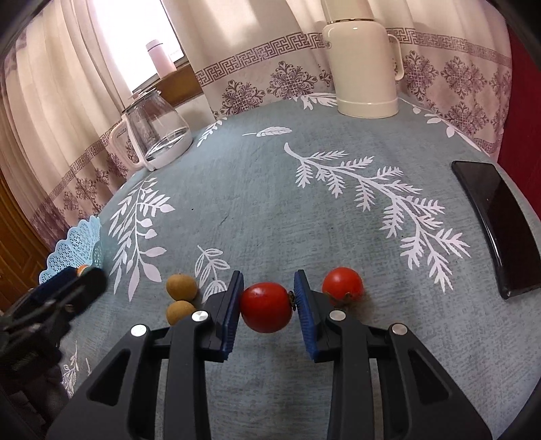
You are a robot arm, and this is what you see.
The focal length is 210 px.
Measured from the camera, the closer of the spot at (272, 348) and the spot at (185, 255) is the spot at (272, 348).
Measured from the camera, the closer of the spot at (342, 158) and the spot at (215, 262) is the spot at (215, 262).
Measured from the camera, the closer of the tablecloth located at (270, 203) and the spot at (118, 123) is the tablecloth located at (270, 203).
